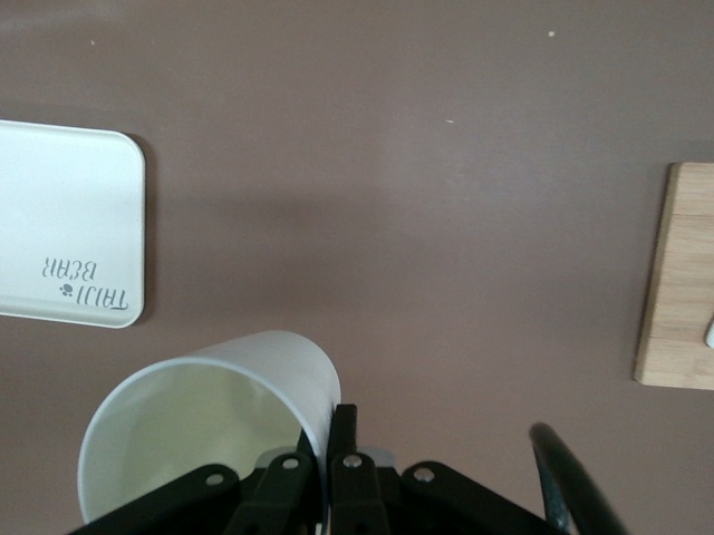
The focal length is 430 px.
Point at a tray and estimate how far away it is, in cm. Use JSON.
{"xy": [70, 181], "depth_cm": 47.6}
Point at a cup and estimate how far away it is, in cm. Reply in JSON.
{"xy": [237, 400], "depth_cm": 20.2}
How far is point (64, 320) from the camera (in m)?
0.51
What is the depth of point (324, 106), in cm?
45.0
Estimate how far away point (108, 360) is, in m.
0.52
